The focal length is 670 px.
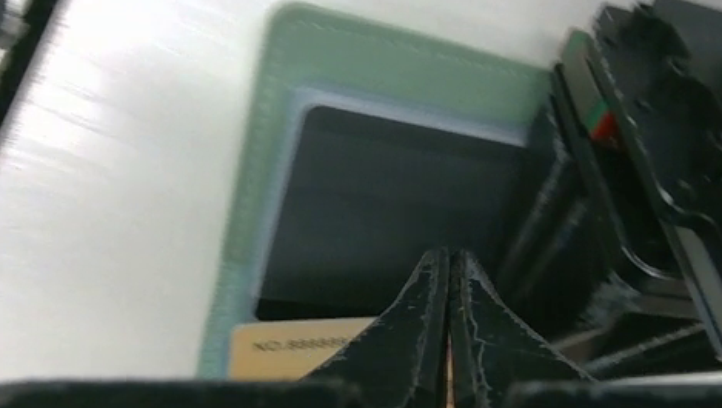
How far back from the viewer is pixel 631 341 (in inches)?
5.14

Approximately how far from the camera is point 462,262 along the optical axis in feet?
0.44

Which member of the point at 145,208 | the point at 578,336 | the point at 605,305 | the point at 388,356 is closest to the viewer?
the point at 388,356

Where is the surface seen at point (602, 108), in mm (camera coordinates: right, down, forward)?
(44, -17, 116)

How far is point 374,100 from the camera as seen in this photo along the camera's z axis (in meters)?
0.15

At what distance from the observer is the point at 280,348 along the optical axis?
15.0cm

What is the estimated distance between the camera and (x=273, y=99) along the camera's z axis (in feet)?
0.49

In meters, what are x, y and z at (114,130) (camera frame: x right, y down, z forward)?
(-0.050, -0.015, 0.145)

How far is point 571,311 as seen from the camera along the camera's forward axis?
0.405 feet

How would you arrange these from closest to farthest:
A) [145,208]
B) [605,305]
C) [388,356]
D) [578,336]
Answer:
[388,356] < [605,305] < [578,336] < [145,208]

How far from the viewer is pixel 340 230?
6.43 inches

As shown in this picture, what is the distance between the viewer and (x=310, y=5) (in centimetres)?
14.5

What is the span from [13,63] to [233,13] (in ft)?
0.14

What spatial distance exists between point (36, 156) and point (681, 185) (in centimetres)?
12.3

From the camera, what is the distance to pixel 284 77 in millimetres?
149

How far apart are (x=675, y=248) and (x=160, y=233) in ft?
0.35

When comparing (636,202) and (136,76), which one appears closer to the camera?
(636,202)

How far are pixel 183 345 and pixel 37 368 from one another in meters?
0.03

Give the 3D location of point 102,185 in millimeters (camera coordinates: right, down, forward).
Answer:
(-53, -4, 148)

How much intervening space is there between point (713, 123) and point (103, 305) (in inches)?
5.14

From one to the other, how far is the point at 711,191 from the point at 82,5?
0.395ft

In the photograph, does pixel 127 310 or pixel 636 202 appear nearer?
pixel 636 202

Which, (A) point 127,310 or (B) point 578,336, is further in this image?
(A) point 127,310
